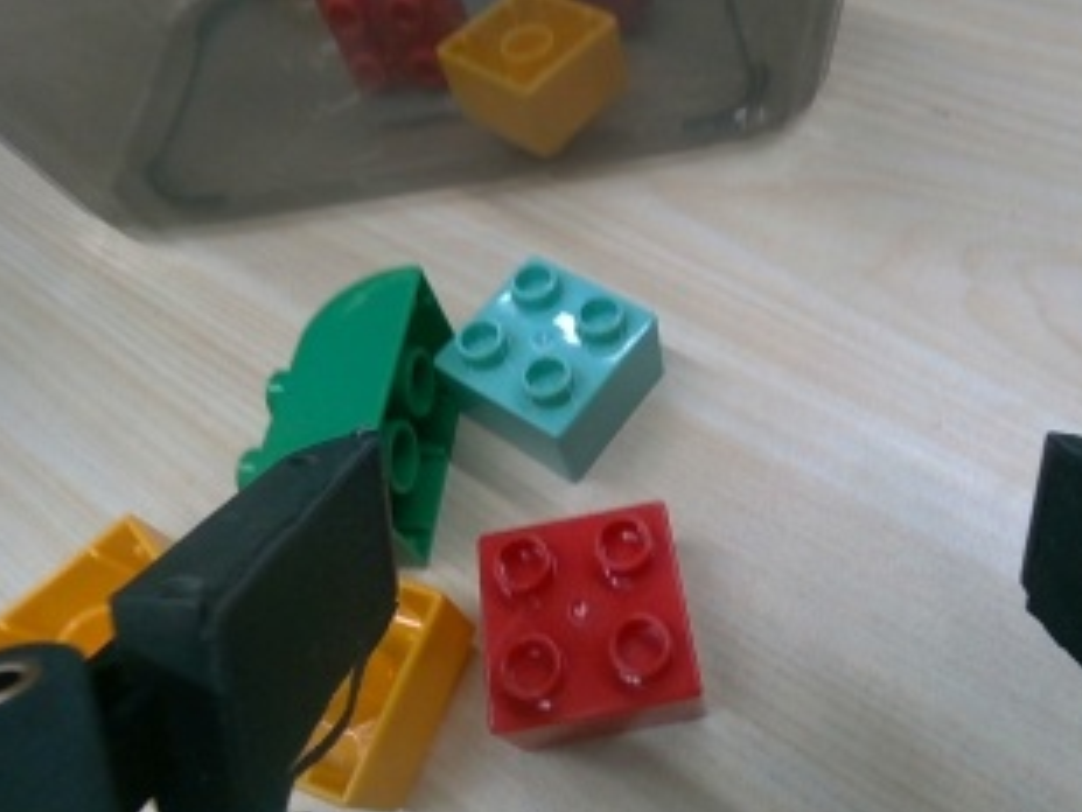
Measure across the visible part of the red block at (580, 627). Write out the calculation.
Real size: about 3.1 cm
Edge pixels: (486, 645), (686, 607)
Apparent size = sqrt((686 - 486)^2 + (645 - 607)^2) = 204 px
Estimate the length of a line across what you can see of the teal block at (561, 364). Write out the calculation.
Real size: about 3.4 cm
Edge pixels: (488, 309), (627, 415)
Apparent size = sqrt((627 - 488)^2 + (415 - 309)^2) = 175 px
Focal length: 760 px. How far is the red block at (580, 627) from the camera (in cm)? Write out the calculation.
Distance from the camera = focal length * real size / apparent size = 760 * 3.1 / 204 = 11.5 cm
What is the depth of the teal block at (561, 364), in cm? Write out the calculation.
Distance from the camera = focal length * real size / apparent size = 760 * 3.4 / 175 = 14.8 cm
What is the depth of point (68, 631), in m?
0.122
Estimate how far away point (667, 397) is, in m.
0.158
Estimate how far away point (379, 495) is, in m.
0.089
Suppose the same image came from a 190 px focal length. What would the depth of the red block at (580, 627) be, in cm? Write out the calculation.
Distance from the camera = focal length * real size / apparent size = 190 * 3.1 / 204 = 2.9 cm
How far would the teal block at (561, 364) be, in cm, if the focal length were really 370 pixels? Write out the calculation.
Distance from the camera = focal length * real size / apparent size = 370 * 3.4 / 175 = 7.2 cm
